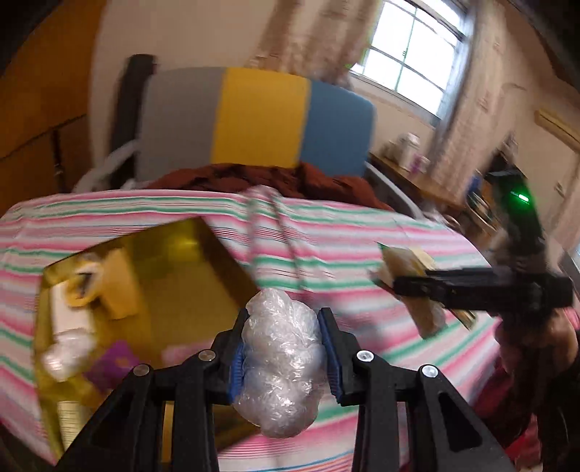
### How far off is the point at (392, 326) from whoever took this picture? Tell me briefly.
297 mm, roughly.

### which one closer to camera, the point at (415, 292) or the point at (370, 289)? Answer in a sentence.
It looks like the point at (415, 292) is nearer.

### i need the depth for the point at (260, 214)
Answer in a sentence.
I'd estimate 428 mm.

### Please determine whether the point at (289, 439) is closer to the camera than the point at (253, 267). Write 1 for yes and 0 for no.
1

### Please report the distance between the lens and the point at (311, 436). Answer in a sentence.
The camera is 164 mm from the point at (311, 436).

